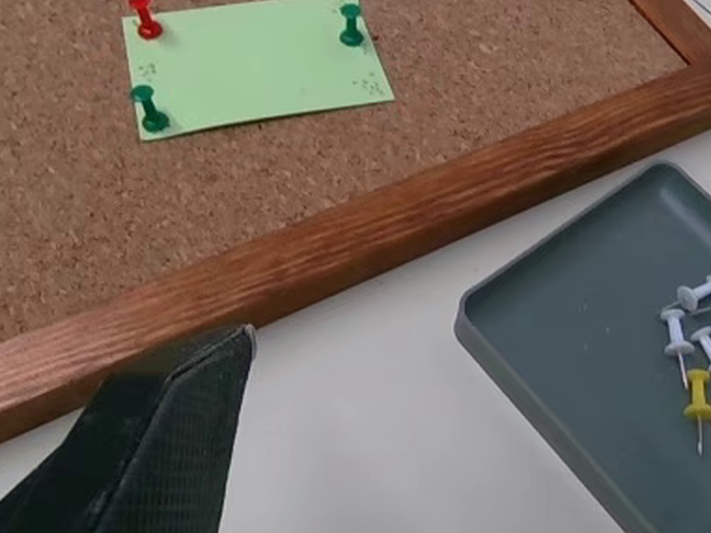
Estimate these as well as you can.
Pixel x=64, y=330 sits 186 mm from the camera.
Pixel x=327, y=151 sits 216 mm from the camera.
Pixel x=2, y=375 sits 181 mm from the camera.
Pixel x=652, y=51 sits 241 mm from the camera.
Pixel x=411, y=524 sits 177 mm from the camera.
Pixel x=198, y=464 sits 83 mm from the camera.
